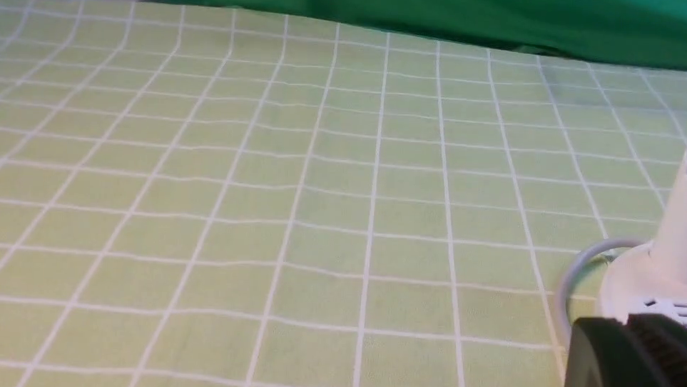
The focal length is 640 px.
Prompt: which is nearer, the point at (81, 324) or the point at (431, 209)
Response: The point at (81, 324).

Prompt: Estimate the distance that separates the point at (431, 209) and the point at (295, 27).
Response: About 30.0 cm.

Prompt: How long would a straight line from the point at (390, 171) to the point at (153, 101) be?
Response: About 20.2 cm.

